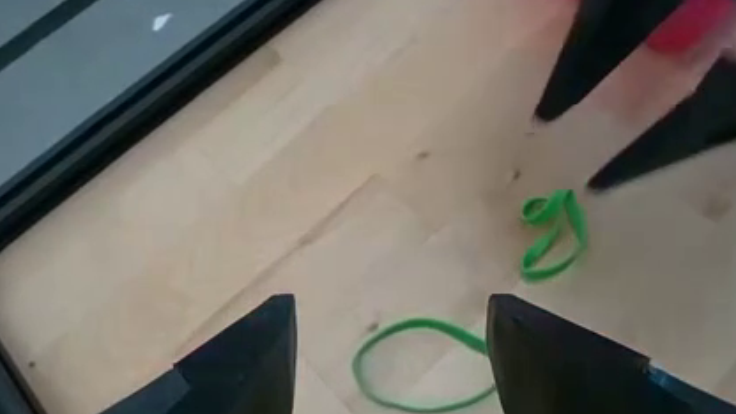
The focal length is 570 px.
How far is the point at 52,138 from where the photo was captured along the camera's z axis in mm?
1352

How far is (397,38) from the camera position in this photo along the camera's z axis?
35.3cm

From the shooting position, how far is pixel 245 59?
354 millimetres

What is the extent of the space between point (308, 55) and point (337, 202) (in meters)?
0.10

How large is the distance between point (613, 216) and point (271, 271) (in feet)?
0.58

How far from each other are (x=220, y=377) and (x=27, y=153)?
1.51 metres

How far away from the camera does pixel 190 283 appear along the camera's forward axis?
0.30m

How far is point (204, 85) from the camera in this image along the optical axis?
344 mm

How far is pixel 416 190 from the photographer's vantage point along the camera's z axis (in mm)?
311

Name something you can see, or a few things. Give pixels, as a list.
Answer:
- round green band [423, 365]

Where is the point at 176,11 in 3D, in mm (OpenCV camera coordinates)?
(-502, -509, 1489)

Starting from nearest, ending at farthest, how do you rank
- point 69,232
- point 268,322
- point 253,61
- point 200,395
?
point 200,395
point 268,322
point 69,232
point 253,61

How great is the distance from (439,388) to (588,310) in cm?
8.2

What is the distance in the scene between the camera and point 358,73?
34.5 cm

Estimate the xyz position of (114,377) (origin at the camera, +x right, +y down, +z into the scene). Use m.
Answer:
(-0.128, 0.086, 0.280)

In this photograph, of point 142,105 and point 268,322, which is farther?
point 142,105

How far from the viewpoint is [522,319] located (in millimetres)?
94

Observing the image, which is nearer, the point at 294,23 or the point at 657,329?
the point at 657,329
